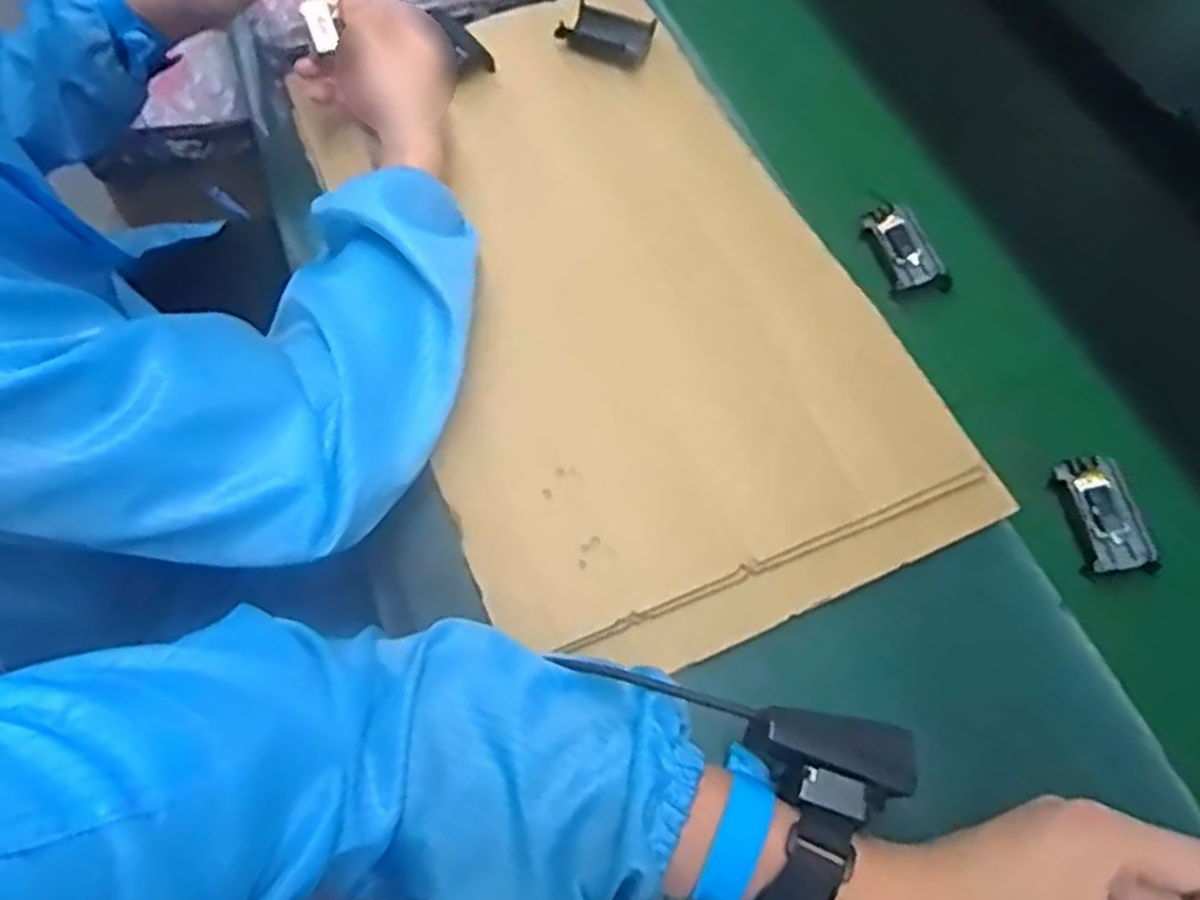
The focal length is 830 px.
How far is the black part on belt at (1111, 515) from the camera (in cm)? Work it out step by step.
Edge pixels: (1082, 456), (1127, 573)
Physical size: about 7.2 cm
Size in pixels = sqrt((1127 - 1082)^2 + (573 - 456)^2) = 125 px
Depth = focal length * physical size / size in pixels = 830 * 7.2 / 125 = 47.8 cm
